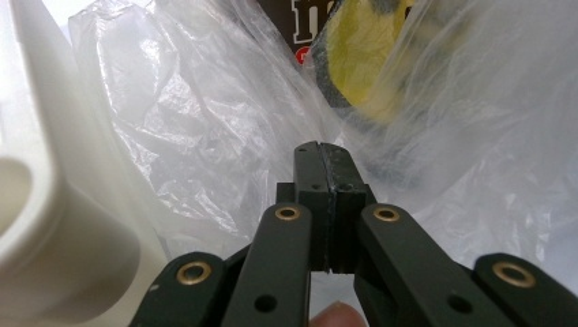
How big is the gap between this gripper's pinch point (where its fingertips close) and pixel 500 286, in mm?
69

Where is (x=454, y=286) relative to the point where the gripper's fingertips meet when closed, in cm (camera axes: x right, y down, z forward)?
(1.8, 1.3, -6.4)

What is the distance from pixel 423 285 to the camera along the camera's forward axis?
5.1 centimetres

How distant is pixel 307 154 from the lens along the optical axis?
0.107 meters

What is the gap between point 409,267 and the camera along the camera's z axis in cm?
5.5

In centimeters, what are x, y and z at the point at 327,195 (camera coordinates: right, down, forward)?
(1.0, 0.8, 7.8)

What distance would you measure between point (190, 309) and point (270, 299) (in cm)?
1.3

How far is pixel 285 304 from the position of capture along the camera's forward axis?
48 mm

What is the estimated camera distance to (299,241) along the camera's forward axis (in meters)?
0.062

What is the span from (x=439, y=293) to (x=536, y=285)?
20mm

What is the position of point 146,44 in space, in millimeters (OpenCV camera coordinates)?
(-90, -76, 186)

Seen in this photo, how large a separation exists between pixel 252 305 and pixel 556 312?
0.160 ft

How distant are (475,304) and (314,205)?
0.135ft

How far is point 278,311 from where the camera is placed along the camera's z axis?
47mm

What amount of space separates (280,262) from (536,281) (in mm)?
47

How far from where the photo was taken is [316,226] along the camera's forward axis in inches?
3.13

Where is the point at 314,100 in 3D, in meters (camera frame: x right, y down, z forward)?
(0.014, -0.034, 0.161)

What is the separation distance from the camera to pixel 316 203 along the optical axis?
79mm

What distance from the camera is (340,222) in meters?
0.079
